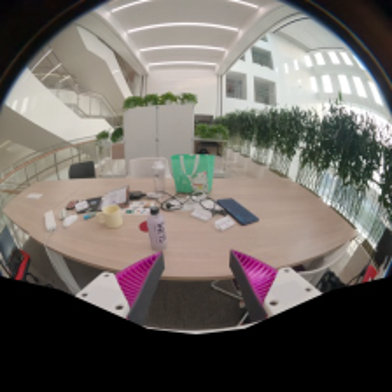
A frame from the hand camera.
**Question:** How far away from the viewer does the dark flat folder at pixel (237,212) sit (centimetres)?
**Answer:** Roughly 83.1 centimetres.

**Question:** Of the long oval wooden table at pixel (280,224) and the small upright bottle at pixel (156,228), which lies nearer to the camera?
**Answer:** That would be the small upright bottle.

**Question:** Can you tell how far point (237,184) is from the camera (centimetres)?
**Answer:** I'd estimate 128.7 centimetres.

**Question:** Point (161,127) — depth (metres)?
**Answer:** Around 2.903 metres.

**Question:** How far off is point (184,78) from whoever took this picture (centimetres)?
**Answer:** 595.4 centimetres or so.

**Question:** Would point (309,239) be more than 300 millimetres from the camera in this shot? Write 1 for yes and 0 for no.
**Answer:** 1

